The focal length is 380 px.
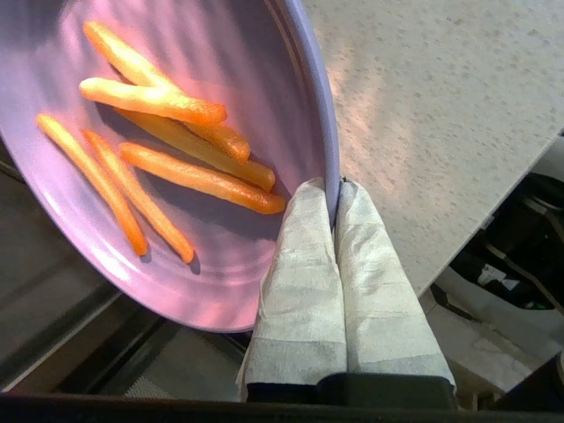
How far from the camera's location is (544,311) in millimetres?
894

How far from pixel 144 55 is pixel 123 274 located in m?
0.117

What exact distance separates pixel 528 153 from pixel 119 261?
25.7cm

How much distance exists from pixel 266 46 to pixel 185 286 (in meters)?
0.131

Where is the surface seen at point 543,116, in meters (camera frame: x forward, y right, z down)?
(0.221, 0.157, -0.057)

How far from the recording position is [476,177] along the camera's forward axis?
0.252 meters

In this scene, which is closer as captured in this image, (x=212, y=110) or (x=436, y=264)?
(x=212, y=110)

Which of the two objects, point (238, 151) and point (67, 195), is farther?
point (67, 195)

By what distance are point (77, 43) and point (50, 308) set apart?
20.4cm

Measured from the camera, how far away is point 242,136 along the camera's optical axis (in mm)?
164

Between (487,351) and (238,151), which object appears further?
(487,351)

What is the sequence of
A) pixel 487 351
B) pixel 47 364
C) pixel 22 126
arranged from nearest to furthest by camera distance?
1. pixel 22 126
2. pixel 47 364
3. pixel 487 351

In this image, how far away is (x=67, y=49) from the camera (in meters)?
0.189

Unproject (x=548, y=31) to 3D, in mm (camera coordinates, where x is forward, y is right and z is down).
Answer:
(202, 146, -99)

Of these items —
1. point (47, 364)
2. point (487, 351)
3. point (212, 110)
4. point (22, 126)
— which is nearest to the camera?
point (212, 110)

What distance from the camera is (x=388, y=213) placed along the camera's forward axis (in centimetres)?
29.2

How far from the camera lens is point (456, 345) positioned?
1.271m

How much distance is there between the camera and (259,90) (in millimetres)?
151

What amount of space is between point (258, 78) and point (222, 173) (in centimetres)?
4.6

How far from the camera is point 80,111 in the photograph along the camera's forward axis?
0.668 feet

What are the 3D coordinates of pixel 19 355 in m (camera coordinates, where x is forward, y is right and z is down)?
(0.263, -0.180, 0.099)

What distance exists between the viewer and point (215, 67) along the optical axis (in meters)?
0.158

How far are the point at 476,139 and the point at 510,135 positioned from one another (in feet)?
0.064
